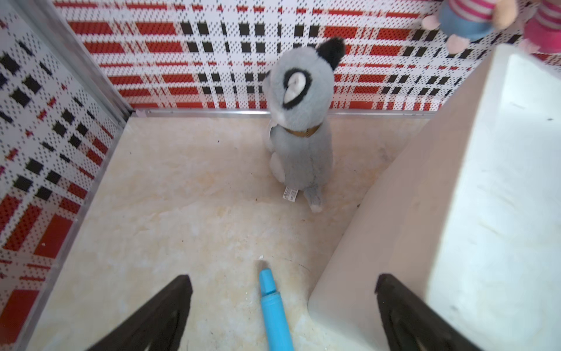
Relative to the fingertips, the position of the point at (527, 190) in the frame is higher.
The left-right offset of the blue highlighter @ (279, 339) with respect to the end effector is 0.2 inches left.
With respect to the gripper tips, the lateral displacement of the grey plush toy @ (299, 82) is 0.8 inches right.
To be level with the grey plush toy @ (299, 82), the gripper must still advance 8.0 inches.
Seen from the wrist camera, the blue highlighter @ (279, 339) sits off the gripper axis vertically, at 8.7 inches down.
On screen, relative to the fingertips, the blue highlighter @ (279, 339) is lower.
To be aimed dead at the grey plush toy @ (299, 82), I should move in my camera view up.
